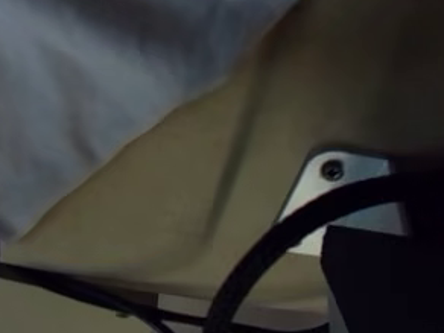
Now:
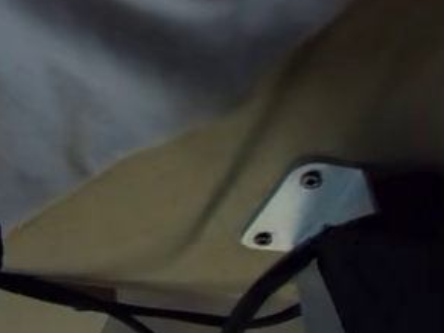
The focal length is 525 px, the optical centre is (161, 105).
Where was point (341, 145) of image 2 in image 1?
[361, 132]
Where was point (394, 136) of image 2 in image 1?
[419, 121]
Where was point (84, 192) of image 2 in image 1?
[99, 181]
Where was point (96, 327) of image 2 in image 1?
out of view
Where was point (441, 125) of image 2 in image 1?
out of view
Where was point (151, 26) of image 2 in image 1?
out of view
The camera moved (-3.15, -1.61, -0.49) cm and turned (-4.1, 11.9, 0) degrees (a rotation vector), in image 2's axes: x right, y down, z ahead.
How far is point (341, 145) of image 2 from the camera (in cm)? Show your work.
In image 1: (361, 132)
Lens distortion: too large to triangulate
Estimated depth ≈ 16.5 cm
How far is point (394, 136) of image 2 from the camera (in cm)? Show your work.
In image 1: (419, 121)
Lens distortion: too large to triangulate
Estimated depth ≈ 16.3 cm
